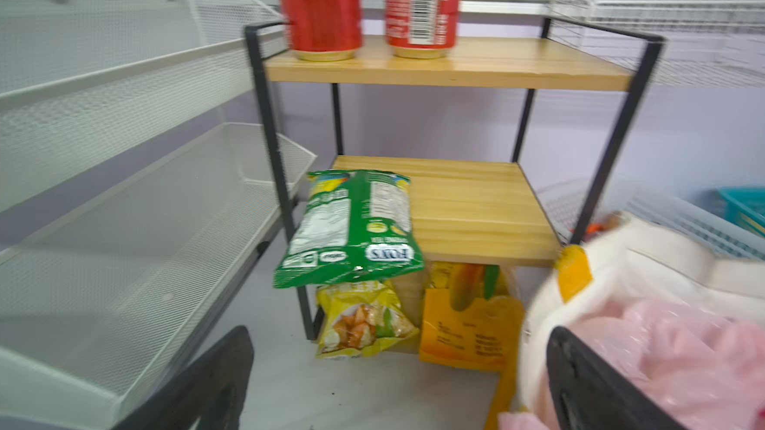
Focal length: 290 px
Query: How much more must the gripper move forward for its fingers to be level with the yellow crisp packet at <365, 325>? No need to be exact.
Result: ~7 inches
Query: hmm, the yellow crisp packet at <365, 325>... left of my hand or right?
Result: left
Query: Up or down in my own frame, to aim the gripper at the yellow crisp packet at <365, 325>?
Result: down
